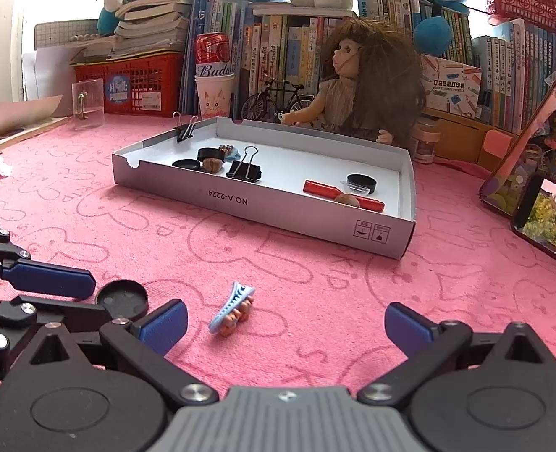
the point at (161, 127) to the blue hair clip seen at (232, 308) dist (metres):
0.503
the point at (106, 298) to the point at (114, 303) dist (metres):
0.008
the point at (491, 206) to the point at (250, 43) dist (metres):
0.542
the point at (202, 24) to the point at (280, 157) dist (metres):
0.389
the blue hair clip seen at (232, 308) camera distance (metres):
0.163
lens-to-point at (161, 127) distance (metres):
0.558
